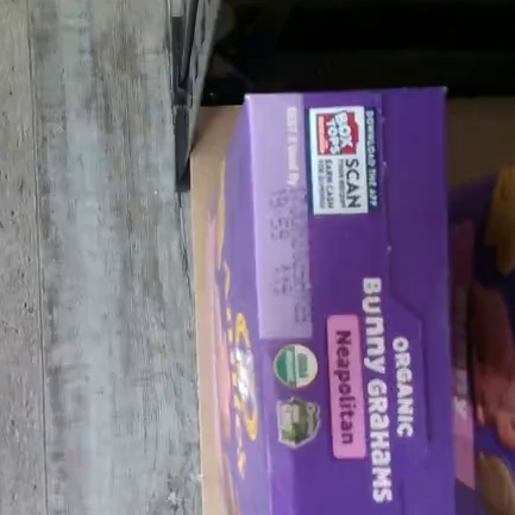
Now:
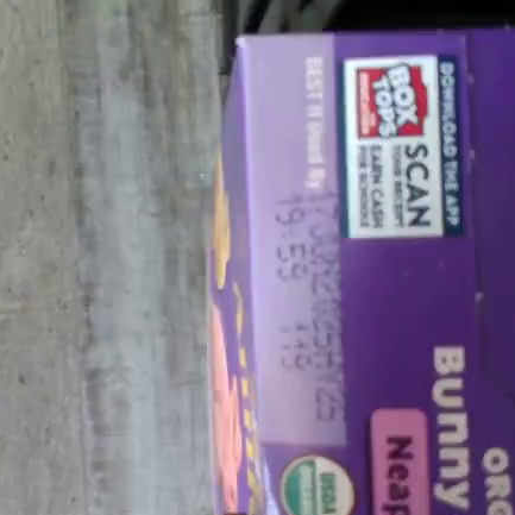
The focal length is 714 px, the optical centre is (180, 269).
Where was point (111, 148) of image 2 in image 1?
[74, 168]
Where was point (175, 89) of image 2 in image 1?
[132, 118]
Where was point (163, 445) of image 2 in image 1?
[119, 437]
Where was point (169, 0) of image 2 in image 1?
[127, 41]
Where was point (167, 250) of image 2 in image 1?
[123, 259]
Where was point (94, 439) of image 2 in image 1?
[55, 431]
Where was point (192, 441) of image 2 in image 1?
[145, 434]
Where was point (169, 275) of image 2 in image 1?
[125, 282]
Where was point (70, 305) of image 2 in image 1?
[35, 308]
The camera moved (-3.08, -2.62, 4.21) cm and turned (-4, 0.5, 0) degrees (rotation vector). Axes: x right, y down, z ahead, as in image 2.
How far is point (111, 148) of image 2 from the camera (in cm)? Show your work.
Match in image 1: (74, 168)
Lens distortion: small
Corrected for the turn = (74, 168) rotated by (4, -0.5, 0) degrees = (66, 116)
Shift in x = 66 - 111 = -45 px
Pixels from centre = 66 - 180 = -114 px
Depth = (focal length * move right - pixels from centre * move ahead) / shift = (714 * (-3.08) - (-114) * 4.21) / (-45) = (-2199.12 - (-479.94)) / (-45) = -1719.18 / (-45) = 38.2 cm
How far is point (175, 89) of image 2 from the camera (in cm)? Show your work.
Match in image 1: (132, 118)
Lens distortion: small
Corrected for the turn = (132, 118) rotated by (4, -0.5, 0) degrees = (125, 65)
Shift in x = 125 - 175 = -50 px
Pixels from centre = 125 - 180 = -55 px
Depth = (focal length * move right - pixels from centre * move ahead) / shift = (714 * (-3.08) - (-55) * 4.21) / (-50) = (-2199.12 - (-231.55)) / (-50) = -1967.57 / (-50) = 39.4 cm
